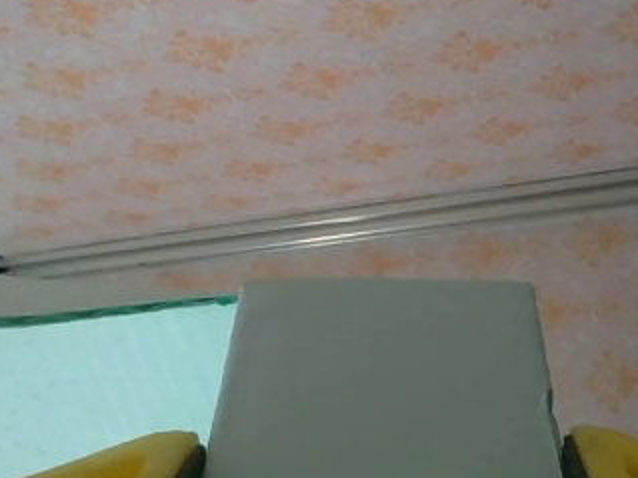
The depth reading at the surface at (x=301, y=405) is four inches.
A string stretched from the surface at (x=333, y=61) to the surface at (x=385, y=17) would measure three inches.
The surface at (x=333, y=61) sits twenty-three inches from the camera.
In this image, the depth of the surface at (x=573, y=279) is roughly thirty-one inches.
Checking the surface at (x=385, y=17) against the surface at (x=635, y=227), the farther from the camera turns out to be the surface at (x=635, y=227).
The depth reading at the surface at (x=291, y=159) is twenty-nine inches.
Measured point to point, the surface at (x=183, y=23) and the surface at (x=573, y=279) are nineteen inches apart.
